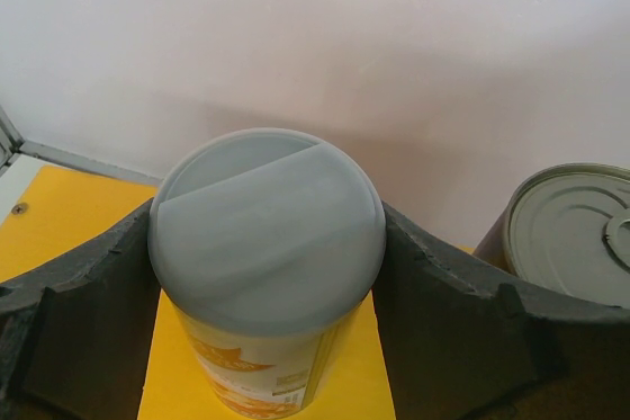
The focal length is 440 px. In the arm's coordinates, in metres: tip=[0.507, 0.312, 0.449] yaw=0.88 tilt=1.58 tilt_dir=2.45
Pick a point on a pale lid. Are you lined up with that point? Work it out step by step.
Pale lid: at (267, 226)
Spot straight below the gripper: (268, 207)
Gap right in the picture ~ -0.001 m
Gap up in the picture ~ -0.023 m
Picture right, in the arm's axes = (cos(yaw), sin(yaw)) = (cos(0.88), sin(0.88)) = (0.637, 0.771)
Picture up, in the arm's axes = (-sin(yaw), cos(yaw)) = (-0.771, 0.637)
Move = gap right * picture right + gap up * picture up = -0.001 * (0.637, 0.771) + (-0.023) * (-0.771, 0.637) = (0.017, -0.015) m
Goal = tip + move = (0.507, 0.312) + (0.017, -0.015) = (0.524, 0.297) m
Length of the move = sqrt(0.017**2 + (-0.015)**2) = 0.023 m
Lined up (within 0.02 m)? 0.023 >= 0.02, so no
